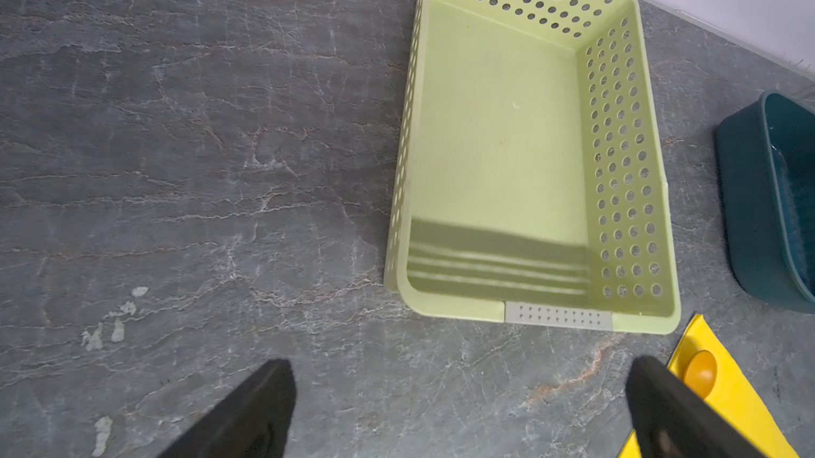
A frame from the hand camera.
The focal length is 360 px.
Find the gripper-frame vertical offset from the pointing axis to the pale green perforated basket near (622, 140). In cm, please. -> Down: 3.2 cm
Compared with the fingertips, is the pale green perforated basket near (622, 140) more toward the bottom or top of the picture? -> Top
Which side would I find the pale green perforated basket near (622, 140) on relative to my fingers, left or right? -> Right
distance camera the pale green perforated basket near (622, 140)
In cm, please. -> 33.0 cm
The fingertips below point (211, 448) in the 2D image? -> No
